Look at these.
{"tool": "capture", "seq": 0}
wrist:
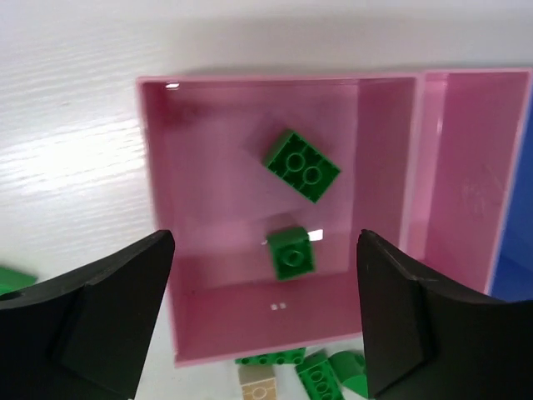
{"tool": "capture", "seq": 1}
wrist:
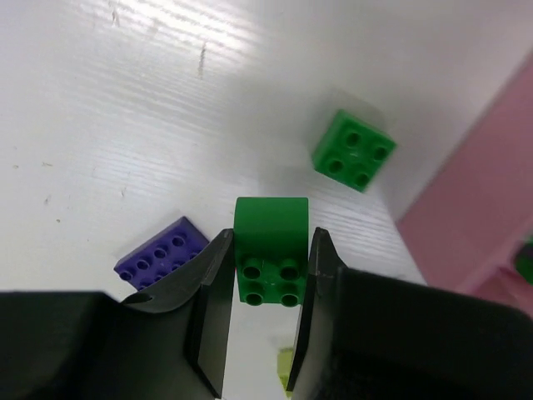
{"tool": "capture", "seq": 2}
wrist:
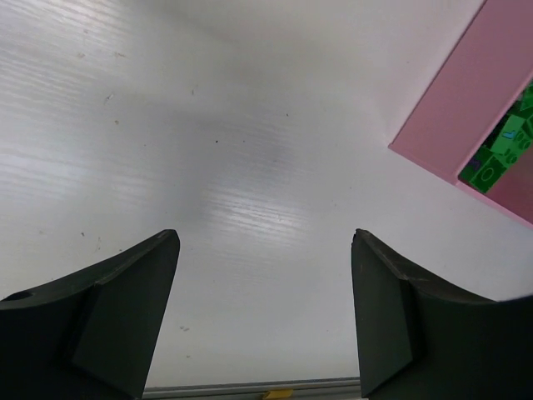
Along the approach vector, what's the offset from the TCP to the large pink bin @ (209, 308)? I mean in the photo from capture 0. ~13 mm.
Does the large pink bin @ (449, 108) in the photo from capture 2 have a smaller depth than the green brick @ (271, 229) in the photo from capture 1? No.
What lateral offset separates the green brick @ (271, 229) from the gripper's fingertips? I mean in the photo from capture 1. Right 8 mm.
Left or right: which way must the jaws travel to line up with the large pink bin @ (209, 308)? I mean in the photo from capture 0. Left.
